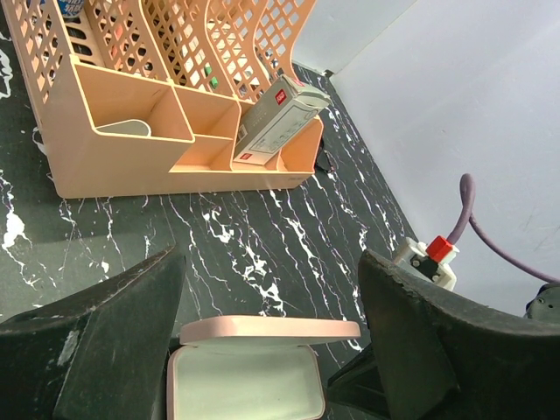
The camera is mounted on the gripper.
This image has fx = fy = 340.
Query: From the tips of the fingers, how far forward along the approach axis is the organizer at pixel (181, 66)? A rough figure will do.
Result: 32 cm
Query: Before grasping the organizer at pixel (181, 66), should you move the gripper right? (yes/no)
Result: no
